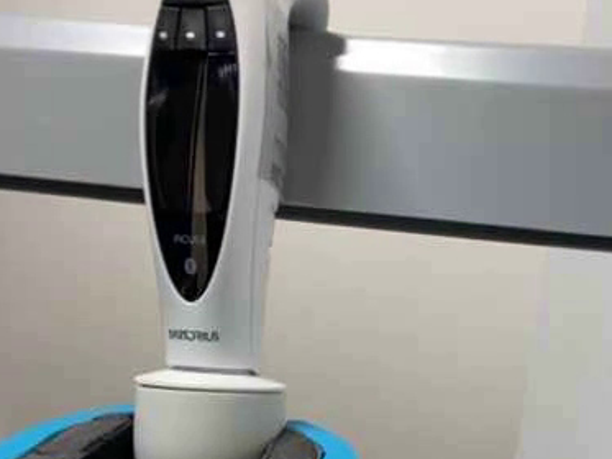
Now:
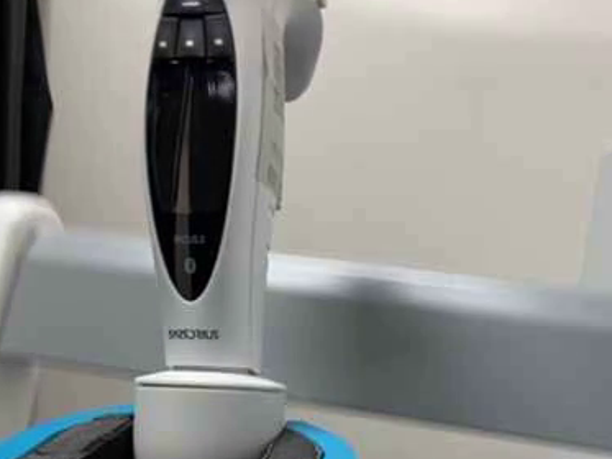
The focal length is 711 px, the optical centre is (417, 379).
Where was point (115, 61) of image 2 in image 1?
out of view
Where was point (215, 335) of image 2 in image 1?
moved
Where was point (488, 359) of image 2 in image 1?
[503, 139]
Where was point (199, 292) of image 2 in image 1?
moved
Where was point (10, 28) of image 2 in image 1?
out of view
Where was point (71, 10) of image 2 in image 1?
out of view
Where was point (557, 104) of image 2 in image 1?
out of view
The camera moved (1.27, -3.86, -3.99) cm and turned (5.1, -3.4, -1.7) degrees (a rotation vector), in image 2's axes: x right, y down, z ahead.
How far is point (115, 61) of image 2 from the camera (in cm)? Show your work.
Same point in image 1: out of view, so can't triangulate
Estimated depth ≈ 100.6 cm
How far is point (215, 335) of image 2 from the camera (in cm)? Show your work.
Same point in image 1: it moved, so can't triangulate
Estimated depth ≈ 12.4 cm
